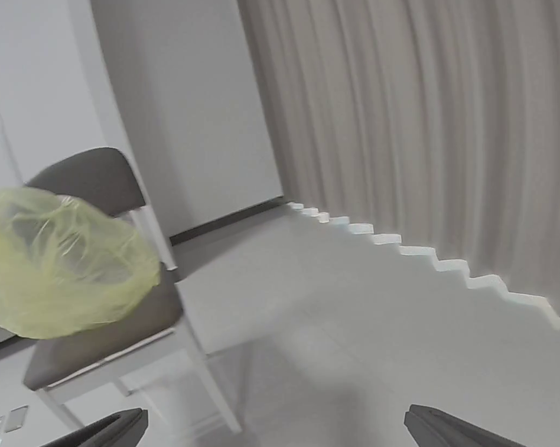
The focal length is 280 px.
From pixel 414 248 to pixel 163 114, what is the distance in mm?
1976

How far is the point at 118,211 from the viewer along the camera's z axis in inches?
28.46

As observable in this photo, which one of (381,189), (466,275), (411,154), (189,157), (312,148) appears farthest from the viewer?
(189,157)

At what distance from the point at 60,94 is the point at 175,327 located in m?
1.94

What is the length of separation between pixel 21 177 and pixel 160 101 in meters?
1.18

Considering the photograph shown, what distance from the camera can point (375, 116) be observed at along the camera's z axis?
135.9 cm

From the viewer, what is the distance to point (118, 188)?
2.344 feet

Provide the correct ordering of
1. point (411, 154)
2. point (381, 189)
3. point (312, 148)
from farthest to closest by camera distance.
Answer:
point (312, 148) → point (381, 189) → point (411, 154)

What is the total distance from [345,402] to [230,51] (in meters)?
2.50

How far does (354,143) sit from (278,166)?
994 millimetres

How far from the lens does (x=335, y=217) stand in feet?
6.39

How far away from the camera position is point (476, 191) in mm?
965

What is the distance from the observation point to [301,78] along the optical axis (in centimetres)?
174.5

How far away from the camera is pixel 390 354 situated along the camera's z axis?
794mm

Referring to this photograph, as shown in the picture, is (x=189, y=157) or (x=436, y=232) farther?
(x=189, y=157)

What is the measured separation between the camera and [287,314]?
3.657 feet

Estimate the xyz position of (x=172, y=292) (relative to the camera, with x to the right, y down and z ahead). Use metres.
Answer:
(-0.234, 0.144, 0.570)

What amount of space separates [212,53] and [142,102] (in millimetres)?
680

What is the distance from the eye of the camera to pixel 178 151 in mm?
2141

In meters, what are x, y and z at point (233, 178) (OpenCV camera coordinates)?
(-0.391, -0.383, 2.362)

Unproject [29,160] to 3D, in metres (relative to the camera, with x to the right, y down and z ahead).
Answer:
(-1.775, -0.530, 1.596)

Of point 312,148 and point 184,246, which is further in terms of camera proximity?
point 184,246

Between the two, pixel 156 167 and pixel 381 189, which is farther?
pixel 156 167
